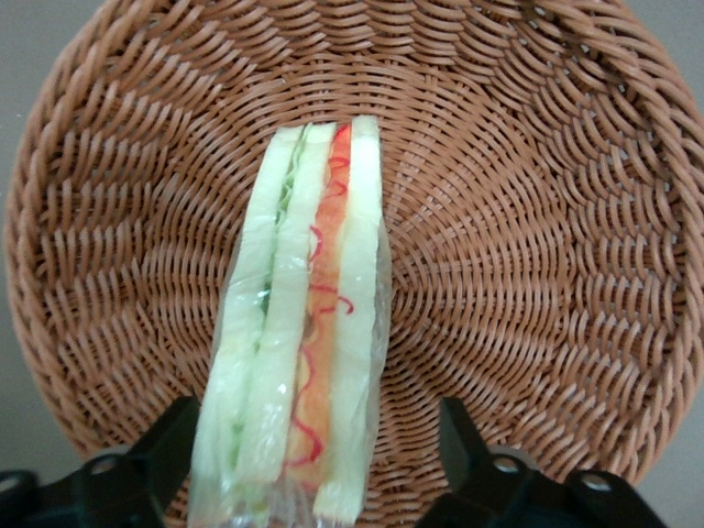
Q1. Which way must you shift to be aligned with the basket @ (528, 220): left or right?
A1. Right.

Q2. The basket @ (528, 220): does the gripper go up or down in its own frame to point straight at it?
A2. Up.

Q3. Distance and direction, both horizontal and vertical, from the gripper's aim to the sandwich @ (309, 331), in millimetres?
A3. Left 2 mm / up 39 mm.

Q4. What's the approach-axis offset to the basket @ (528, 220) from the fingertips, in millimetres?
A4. 58 mm.

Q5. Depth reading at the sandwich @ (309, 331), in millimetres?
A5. 129 mm.

